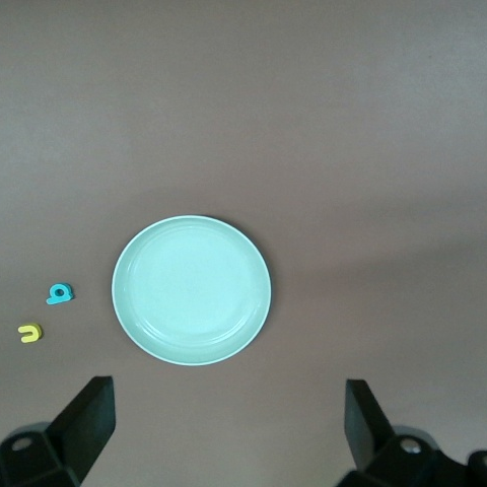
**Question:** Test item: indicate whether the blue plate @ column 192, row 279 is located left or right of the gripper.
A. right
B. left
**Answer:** B

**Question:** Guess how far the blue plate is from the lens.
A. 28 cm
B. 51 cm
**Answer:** B

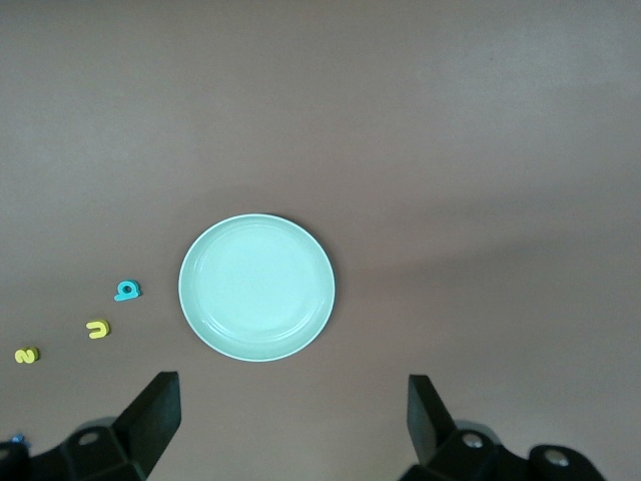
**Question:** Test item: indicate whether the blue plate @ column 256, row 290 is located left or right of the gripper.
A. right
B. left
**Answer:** B

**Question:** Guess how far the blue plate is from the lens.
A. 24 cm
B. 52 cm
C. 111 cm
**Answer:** B

